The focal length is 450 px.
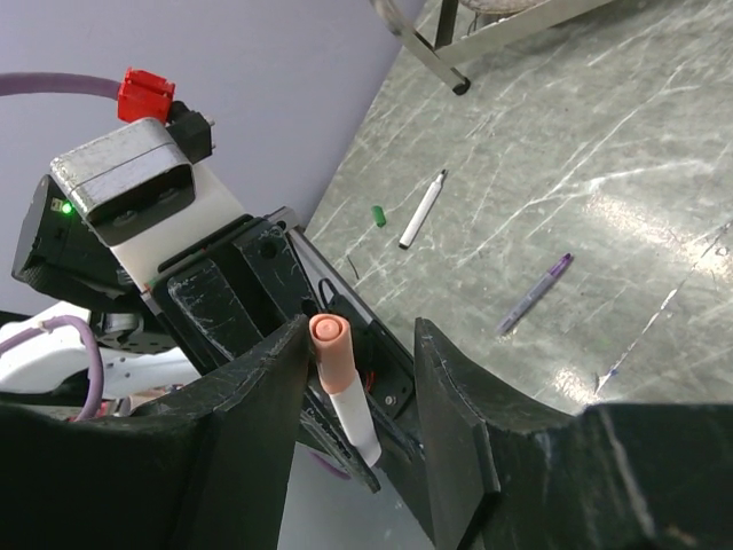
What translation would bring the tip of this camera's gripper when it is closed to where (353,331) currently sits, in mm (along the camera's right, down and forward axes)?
(-23, 58, 437)

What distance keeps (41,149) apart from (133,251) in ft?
1.57

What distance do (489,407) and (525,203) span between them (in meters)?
0.43

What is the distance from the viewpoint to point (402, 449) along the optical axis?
507 mm

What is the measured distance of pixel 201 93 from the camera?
596 mm

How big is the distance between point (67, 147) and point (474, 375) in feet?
2.07

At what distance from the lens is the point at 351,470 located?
0.20 m

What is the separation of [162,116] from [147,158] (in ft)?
0.09

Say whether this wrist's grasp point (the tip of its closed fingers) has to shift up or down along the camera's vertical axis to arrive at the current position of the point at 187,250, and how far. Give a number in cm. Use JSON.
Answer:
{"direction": "up", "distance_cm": 2.8}

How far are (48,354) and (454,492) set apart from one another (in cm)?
40.5

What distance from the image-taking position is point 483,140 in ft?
1.73

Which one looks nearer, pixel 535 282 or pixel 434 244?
pixel 535 282

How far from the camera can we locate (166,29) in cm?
54.1

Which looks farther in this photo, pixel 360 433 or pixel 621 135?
pixel 621 135

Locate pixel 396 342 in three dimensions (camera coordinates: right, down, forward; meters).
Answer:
(0.027, 0.086, 0.559)

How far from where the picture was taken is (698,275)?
0.35 metres

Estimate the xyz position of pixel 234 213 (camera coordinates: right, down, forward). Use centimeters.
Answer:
(-6.6, -2.8, 21.1)

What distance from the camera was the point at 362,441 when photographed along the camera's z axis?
0.619ft

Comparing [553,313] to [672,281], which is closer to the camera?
[672,281]

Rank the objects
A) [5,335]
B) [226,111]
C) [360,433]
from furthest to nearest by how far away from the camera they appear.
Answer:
[226,111]
[5,335]
[360,433]

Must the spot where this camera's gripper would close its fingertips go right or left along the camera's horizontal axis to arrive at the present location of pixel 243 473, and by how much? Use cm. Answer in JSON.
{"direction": "left", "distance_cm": 1.8}

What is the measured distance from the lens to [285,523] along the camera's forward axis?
2.070ft

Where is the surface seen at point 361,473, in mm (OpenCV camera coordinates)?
(-6, 86, 192)

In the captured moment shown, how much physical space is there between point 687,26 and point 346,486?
602 millimetres

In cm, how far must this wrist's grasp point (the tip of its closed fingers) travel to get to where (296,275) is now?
6.6

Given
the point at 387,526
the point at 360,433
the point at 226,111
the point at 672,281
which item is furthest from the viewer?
the point at 226,111

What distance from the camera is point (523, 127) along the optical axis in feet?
1.61
